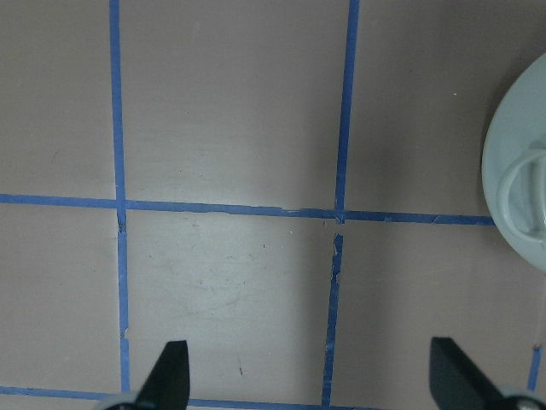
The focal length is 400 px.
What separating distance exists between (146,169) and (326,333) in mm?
272

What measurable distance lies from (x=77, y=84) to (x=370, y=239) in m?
0.351

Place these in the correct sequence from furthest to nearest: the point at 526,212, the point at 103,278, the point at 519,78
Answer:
the point at 103,278 > the point at 519,78 > the point at 526,212

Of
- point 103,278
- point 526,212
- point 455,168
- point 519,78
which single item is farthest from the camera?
point 103,278

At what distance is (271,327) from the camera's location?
1.492ft

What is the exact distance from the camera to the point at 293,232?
1.424 feet

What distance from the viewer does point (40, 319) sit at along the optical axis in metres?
0.460

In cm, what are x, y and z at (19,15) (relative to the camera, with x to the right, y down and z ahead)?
(-26.0, -19.4, 39.9)

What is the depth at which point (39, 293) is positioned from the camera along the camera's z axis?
17.86 inches

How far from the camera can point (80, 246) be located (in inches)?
17.41

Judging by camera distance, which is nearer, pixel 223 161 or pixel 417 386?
pixel 223 161

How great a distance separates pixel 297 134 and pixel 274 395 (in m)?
0.306

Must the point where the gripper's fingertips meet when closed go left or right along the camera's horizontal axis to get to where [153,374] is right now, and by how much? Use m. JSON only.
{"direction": "left", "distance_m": 0.049}

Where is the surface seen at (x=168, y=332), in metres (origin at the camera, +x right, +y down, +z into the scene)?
(-0.124, 0.146, 0.459)

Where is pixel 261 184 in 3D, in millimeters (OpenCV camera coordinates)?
(-15, -24, 425)

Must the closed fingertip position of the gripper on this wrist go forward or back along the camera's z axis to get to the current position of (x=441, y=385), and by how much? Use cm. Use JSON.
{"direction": "back", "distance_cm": 2.5}

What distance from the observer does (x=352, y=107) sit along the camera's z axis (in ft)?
1.340

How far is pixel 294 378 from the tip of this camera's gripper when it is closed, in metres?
0.339

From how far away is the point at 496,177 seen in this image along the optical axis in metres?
0.363

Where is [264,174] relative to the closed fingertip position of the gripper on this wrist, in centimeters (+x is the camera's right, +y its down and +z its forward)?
(-2.4, -9.2, 26.3)

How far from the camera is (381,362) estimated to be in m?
0.460

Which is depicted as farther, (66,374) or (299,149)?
(66,374)

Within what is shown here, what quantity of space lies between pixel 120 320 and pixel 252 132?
0.263 meters

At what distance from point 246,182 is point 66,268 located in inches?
9.00

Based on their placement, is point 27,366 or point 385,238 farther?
point 27,366

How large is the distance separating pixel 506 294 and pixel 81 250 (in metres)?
0.478

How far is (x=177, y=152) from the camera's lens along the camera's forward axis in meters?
0.421
